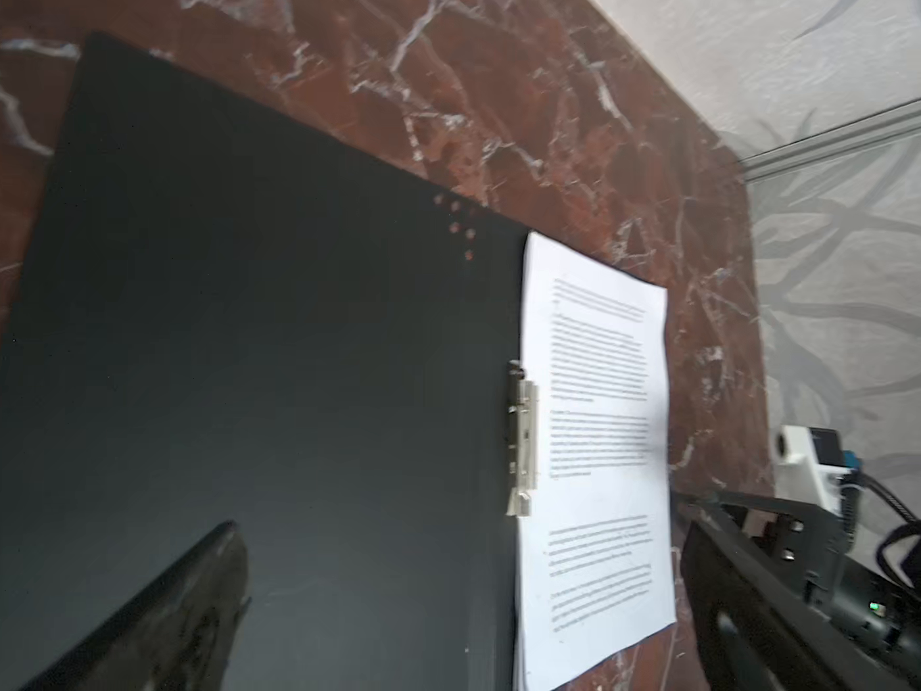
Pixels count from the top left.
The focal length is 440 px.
From the fingertips, the distance to the black cover at (261,341) comes to 16 centimeters.
The fingertips would come level with the sheet at (593,533) after a forward move of 18 centimeters.
The lateral move that lines the hand up with the metal spine clip at (524,393) is 5 centimeters to the right.
The left/right gap between the gripper fingers and the sheet at (593,533) measures 11 centimeters to the right.
